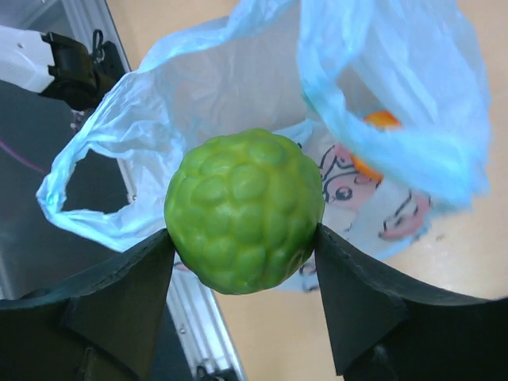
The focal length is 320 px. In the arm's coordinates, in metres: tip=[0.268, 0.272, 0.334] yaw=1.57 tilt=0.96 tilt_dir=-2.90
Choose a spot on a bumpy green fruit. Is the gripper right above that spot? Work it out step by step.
Bumpy green fruit: pixel (244, 209)
Spot straight below the gripper: (244, 233)
Gap right in the picture ~ 0.011 m
Gap up in the picture ~ 0.011 m
Picture right, in the arm's axes = (cos(yaw), sin(yaw)) = (cos(1.57), sin(1.57)) = (0.001, 1.000)
Picture up, in the arm's axes = (-sin(yaw), cos(yaw)) = (-1.000, 0.001)
Move = gap right * picture right + gap up * picture up = 0.011 * (0.001, 1.000) + 0.011 * (-1.000, 0.001) = (-0.011, 0.011) m
Target = tip + move = (0.268, 0.272) + (-0.011, 0.011) = (0.257, 0.283) m
Distance to move = sqrt((-0.011)**2 + 0.011**2) = 0.016 m
Lined up (within 0.02 m)? 0.016 < 0.02, so yes
